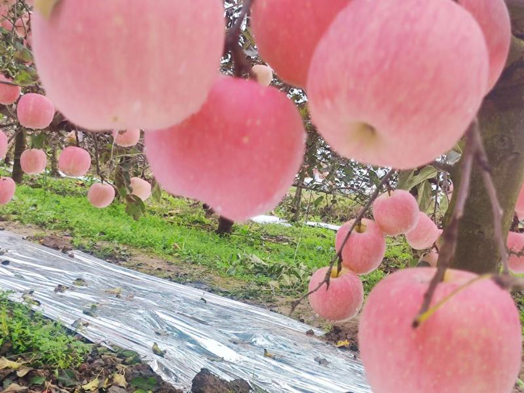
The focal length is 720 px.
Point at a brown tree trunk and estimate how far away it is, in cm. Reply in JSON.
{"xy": [17, 156], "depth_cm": 185.6}
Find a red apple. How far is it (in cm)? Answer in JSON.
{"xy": [232, 150], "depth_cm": 43.1}
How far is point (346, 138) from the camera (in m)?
0.42
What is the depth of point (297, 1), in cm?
42.6
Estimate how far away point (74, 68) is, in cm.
40.3
